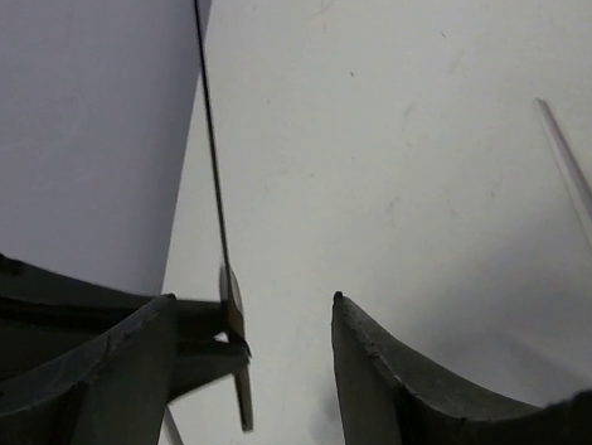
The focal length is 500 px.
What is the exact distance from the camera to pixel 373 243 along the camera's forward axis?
216mm

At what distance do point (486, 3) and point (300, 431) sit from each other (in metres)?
0.21

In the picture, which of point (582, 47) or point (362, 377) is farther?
point (582, 47)

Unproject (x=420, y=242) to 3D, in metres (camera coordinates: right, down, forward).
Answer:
(0.047, 0.008, 0.192)

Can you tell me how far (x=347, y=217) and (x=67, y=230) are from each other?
35.8 cm

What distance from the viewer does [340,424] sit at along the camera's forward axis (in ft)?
0.74

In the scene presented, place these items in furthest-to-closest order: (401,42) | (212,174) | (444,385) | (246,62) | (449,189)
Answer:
(212,174), (246,62), (401,42), (449,189), (444,385)

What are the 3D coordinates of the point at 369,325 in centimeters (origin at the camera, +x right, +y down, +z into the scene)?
(1.7, 2.4, 11.7)

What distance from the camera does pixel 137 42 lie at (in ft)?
1.50

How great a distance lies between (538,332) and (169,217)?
1.429 ft

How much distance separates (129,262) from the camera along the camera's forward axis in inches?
20.75

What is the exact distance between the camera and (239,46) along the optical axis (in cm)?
35.7

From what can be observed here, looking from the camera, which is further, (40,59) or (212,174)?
(40,59)

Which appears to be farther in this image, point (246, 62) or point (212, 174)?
point (212, 174)

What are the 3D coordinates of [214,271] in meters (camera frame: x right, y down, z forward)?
(-0.061, 0.037, 0.369)

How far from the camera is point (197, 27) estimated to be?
466 mm

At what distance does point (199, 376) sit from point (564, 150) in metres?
0.13

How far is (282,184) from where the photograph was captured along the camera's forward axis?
290 millimetres

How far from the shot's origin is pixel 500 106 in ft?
0.55

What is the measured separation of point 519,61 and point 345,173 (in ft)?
0.30

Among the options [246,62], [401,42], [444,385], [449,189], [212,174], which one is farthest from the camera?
[212,174]

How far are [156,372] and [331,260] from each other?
0.14 metres

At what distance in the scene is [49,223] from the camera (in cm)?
47.7
